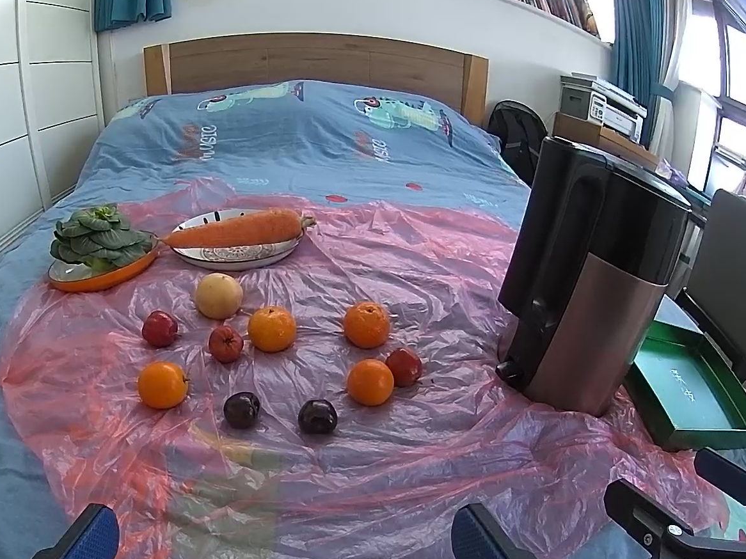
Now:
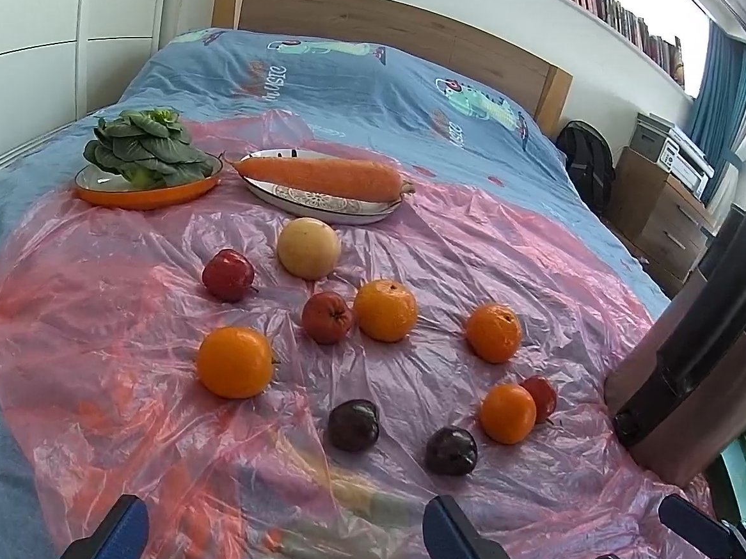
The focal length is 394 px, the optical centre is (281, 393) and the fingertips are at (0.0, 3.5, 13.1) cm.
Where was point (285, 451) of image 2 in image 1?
[194, 433]
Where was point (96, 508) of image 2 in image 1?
[80, 479]
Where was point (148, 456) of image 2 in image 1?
[109, 447]
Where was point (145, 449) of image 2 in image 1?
[108, 443]
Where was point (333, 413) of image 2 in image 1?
[225, 405]
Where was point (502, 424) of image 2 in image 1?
[362, 391]
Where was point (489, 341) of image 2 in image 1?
[357, 332]
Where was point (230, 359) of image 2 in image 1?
[156, 384]
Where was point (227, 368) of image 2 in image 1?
[155, 390]
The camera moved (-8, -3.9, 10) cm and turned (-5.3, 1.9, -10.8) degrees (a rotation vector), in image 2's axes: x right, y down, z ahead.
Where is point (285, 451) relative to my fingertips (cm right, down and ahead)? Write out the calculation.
In image 1: (194, 433)
Lens distortion: small
Corrected for the turn = (194, 433) rotated by (5.3, -1.9, 10.8) degrees = (178, 379)
Shift in x = 178 - 285 = -107 px
Pixels from centre = 178 - 281 = -103 px
Depth = (focal length × move right - pixels from centre × move ahead) / shift = (394 × (-8) - (-103) × 10) / (-107) = (-3152 - (-1030)) / (-107) = -2122 / (-107) = 19.8 cm
Right of the camera = (x - centre x) × depth / focal length = (285 - 281) × 19.8 / 394 = 0.2 cm
Down from the camera = (y - centre y) × depth / focal length = (451 - 393) × 19.8 / 394 = 2.9 cm
From the fingertips = (right, down, depth) - fingertips = (0.2, 2.9, 19.8) - (0.0, 3.5, 13.1) = (0.2, -0.6, 6.7) cm
Between the fingers? no
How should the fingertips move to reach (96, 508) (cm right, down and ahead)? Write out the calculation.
In image 1: (80, 479)
Lens distortion: significant, but it mostly cancels in the depth
Corrected for the turn = (80, 479) rotated by (5.3, -1.9, 10.8) degrees = (56, 402)
Shift in y = 402 - 508 = -106 px
Pixels from centre = 402 - 393 = 9 px
Depth = (focal length × move down - pixels from centre × move ahead) / shift = (394 × (-3.9) - 9 × 10) / (-106) = (-1536.6 - 90) / (-106) = -1626.6 / (-106) = 15.3 cm
Right of the camera ≈ -8.0 cm
Down from the camera ≈ 5.0 cm
From the fingertips = (right, down, depth) - fingertips = (-8.0, 5.0, 15.3) - (0.0, 3.5, 13.1) = (-8.0, 1.5, 2.2) cm
Between the fingers? no
